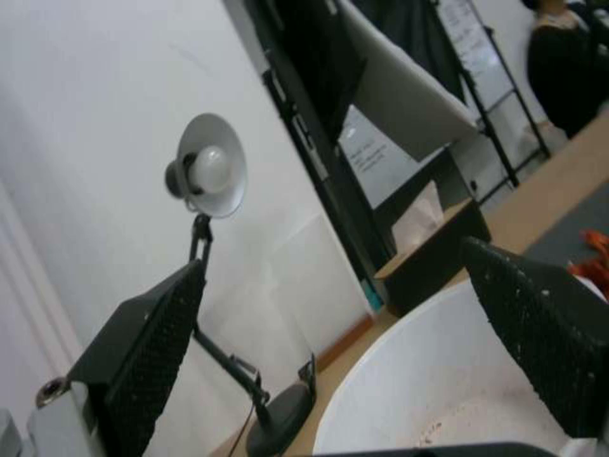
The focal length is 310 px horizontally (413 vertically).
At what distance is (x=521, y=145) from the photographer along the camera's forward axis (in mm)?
2702

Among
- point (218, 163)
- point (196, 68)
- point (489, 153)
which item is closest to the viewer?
point (218, 163)

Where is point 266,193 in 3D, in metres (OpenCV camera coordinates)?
(-0.098, -0.071, 0.814)

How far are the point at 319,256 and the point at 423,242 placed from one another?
0.260 metres

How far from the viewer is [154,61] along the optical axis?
0.825 metres

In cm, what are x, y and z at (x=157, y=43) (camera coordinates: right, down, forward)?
(-39.3, -37.6, 82.4)

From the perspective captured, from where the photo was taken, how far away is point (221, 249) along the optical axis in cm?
82.8

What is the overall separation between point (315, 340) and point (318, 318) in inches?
1.79

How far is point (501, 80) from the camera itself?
2613 mm

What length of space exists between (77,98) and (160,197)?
0.303 meters

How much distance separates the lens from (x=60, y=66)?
0.817m

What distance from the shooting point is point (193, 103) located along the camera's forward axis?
82.2cm

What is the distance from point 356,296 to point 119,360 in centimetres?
76.6

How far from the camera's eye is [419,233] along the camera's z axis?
699 mm

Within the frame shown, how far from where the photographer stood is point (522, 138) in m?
2.701

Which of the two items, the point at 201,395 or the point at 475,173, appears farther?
the point at 475,173

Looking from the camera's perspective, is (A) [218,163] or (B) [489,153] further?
(B) [489,153]

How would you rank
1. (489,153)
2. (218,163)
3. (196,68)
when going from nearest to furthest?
(218,163), (196,68), (489,153)

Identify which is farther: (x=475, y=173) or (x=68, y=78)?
(x=475, y=173)

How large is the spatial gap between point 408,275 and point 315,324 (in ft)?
0.902

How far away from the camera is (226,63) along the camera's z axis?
2.675 ft

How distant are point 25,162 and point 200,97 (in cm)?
46.2

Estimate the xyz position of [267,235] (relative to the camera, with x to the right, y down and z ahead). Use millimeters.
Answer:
(-97, 10, 821)
